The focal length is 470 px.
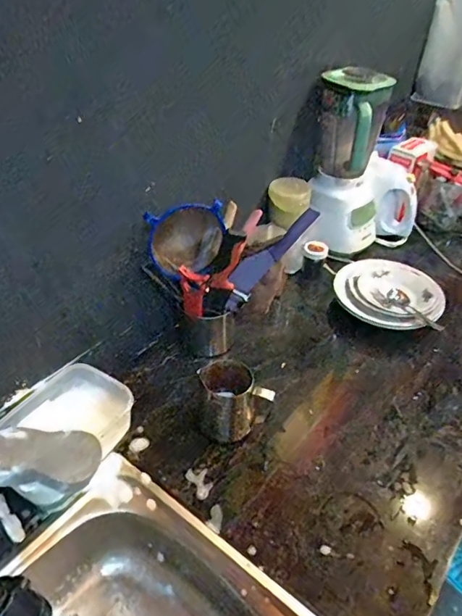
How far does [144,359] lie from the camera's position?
0.86m

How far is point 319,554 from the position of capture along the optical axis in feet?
2.08

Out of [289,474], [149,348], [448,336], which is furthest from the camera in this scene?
[448,336]

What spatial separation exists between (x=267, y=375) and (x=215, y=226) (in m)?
0.28

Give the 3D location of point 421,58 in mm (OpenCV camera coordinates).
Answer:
(547, -718, 1362)

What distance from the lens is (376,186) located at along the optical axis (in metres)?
1.12

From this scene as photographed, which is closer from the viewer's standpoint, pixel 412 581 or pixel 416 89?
pixel 412 581

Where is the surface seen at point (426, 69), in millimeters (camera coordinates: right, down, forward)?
(556, -676, 1345)

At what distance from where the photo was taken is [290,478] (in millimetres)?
702

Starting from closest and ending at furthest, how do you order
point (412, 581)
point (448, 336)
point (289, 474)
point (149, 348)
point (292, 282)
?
point (412, 581) < point (289, 474) < point (149, 348) < point (448, 336) < point (292, 282)

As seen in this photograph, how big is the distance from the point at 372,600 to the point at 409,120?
4.162 ft

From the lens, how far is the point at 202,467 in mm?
726

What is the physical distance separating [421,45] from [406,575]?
4.380 ft

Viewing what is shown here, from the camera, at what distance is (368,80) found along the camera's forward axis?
39.38 inches

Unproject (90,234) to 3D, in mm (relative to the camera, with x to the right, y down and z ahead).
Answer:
(-236, -124, 798)

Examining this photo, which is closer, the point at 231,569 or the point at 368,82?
the point at 231,569

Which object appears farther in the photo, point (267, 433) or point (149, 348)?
point (149, 348)

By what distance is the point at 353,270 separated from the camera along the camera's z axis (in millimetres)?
1007

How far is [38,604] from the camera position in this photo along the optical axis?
0.37 meters

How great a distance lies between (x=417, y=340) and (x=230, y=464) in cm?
48.1

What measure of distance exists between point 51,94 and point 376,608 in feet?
2.73

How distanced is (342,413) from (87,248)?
510 mm

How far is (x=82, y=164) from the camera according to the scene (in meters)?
0.77
